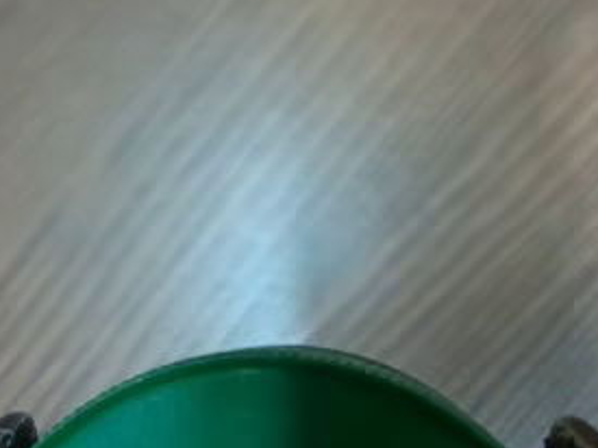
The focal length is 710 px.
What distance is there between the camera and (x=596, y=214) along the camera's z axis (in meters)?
0.301

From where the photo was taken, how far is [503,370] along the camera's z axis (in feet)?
0.986

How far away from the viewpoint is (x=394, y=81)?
0.310 metres

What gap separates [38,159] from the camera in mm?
320

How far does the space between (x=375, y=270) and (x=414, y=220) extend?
27 mm

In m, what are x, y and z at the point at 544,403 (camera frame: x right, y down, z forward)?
(0.103, 0.075, 0.299)

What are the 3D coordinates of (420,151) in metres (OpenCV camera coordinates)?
(0.053, -0.032, 0.308)

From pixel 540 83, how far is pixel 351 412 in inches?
10.42

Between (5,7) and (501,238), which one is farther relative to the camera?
(5,7)

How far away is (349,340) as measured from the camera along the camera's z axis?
12.04 inches

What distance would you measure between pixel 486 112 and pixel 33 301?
0.713 ft

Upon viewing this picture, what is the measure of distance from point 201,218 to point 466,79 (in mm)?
132

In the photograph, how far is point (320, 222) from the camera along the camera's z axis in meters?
0.309

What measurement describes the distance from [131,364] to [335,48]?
166 mm

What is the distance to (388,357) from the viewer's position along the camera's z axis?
0.304 m

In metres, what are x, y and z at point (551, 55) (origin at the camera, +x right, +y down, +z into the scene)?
(0.110, -0.074, 0.306)

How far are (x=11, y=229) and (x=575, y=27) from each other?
0.874 feet

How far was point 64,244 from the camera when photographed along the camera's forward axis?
31.7 cm

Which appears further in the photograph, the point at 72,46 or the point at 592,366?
the point at 72,46

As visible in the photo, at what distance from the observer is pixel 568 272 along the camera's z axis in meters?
0.300

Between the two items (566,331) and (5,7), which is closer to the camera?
(566,331)
